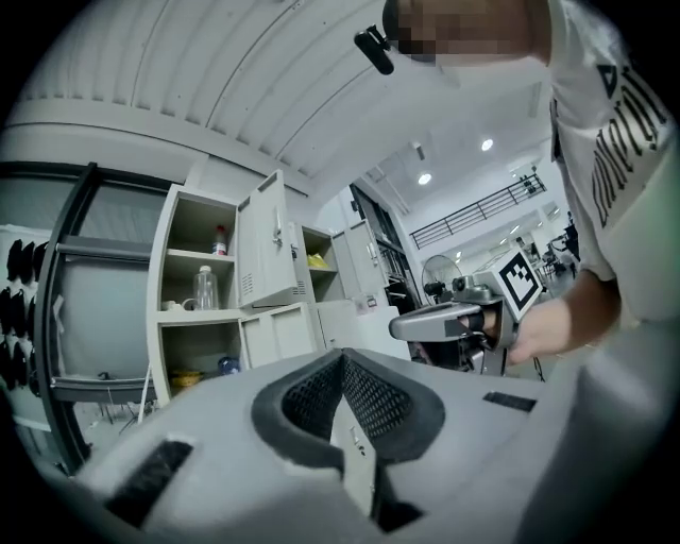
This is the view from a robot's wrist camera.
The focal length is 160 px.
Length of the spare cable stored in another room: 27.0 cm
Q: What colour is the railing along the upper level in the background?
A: Black
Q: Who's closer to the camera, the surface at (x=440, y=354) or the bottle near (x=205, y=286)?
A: surface at (x=440, y=354)
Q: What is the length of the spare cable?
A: The spare cable is 27.0 cm long.
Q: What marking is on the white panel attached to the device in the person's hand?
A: It has a black-and-white square marker pattern, like a fiducial tag.
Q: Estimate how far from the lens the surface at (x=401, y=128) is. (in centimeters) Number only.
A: 113.3
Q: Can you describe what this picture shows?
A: A wide-angle view from a gripper shows pale lockers with open doors and a few items on their shelves, while a person in a white shirt holds another gripper-like device on the right.
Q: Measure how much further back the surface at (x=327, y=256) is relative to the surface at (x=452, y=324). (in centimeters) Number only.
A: 94.1
